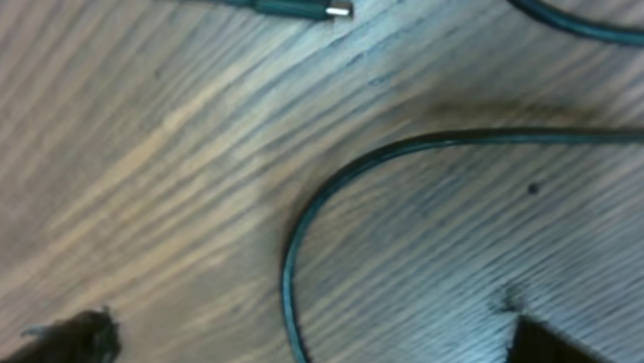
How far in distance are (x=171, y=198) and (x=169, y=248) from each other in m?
0.02

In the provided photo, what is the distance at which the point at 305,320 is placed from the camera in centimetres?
18.2

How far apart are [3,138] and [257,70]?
0.12 meters

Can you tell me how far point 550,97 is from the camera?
0.14m

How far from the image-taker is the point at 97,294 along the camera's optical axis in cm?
20.0

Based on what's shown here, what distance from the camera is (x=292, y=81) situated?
0.16m

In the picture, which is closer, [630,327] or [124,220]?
[630,327]

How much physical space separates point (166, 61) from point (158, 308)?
0.330ft

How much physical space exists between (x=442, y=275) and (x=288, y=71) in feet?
0.29

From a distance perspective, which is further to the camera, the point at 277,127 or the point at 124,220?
the point at 124,220

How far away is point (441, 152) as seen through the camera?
0.16m

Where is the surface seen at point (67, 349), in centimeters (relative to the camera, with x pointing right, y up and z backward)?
(-4.1, -2.7, -7.5)

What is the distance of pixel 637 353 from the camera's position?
15.9 cm

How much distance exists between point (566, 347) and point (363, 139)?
3.77 inches

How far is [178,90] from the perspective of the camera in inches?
6.67

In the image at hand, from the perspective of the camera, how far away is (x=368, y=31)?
0.15 m

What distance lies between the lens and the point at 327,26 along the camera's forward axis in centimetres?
15.3

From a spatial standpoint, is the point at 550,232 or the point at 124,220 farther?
the point at 124,220

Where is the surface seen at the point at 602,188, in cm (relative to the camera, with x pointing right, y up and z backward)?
(8.8, -0.2, -14.8)

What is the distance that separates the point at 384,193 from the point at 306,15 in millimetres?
65

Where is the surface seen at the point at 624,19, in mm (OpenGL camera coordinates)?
(88, 47, -135)
